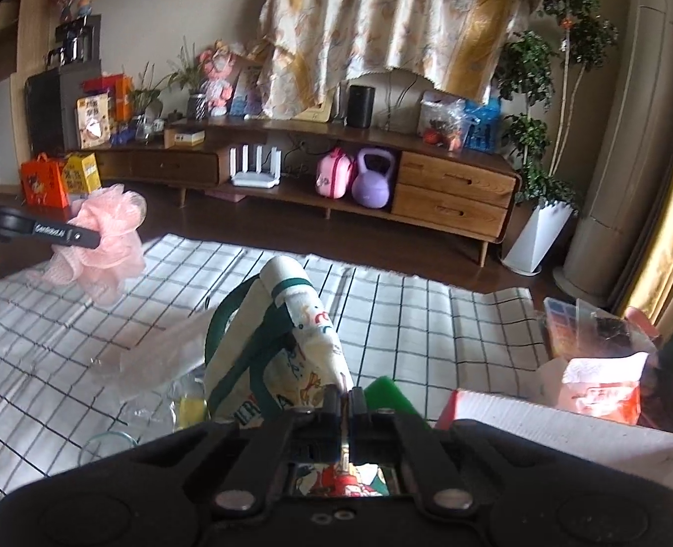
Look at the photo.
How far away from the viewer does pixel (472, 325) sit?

~48.4 cm

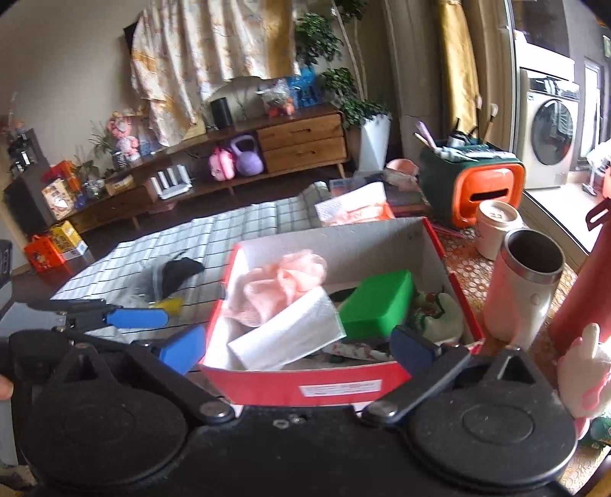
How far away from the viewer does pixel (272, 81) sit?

~159.0 cm

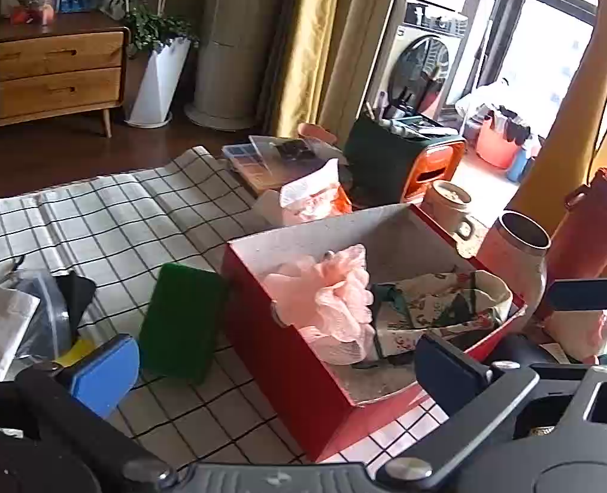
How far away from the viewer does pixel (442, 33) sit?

~203.6 cm

